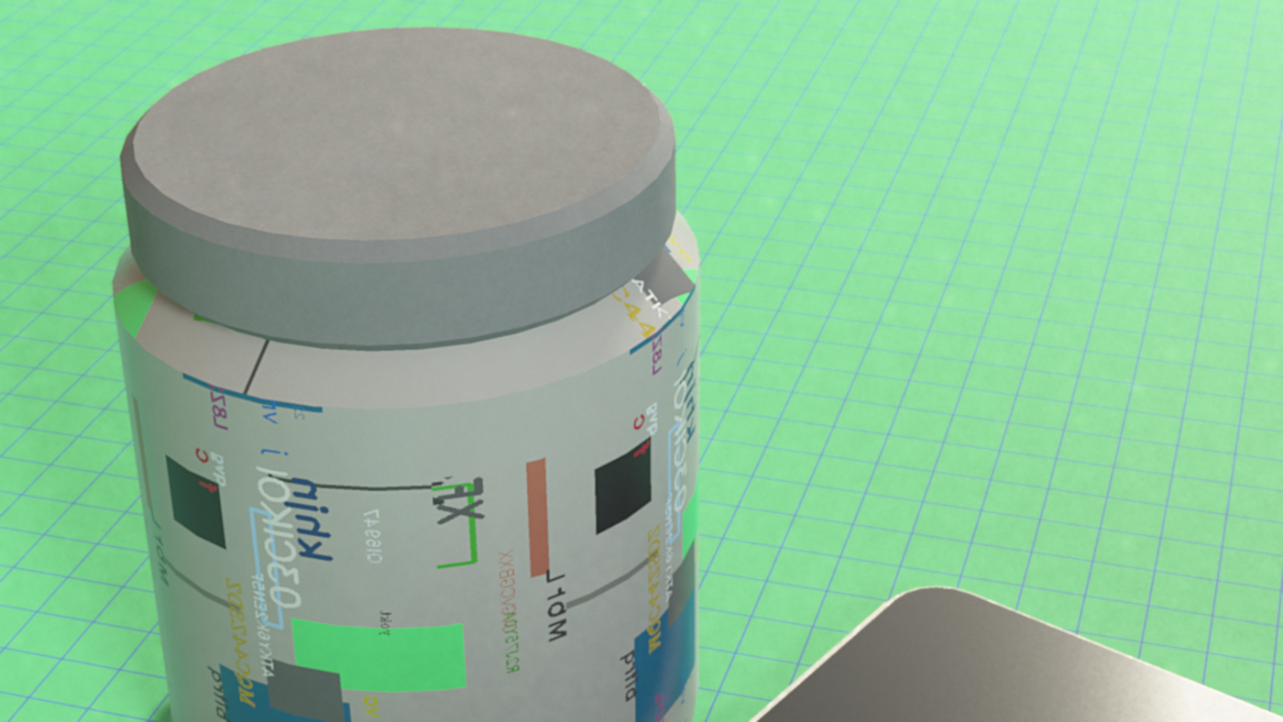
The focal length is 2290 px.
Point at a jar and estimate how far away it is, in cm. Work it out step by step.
Position in the image: (415, 384)
Endpoints: (124, 374), (698, 374)
Size in pixels = 698 - 124 = 574 px
Actual size ~ 7.5 cm
Depth = focal length * actual size / size in pixels = 2290 * 7.5 / 574 = 29.9 cm
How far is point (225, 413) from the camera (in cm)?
28.1
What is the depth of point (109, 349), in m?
0.447
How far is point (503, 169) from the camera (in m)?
0.286
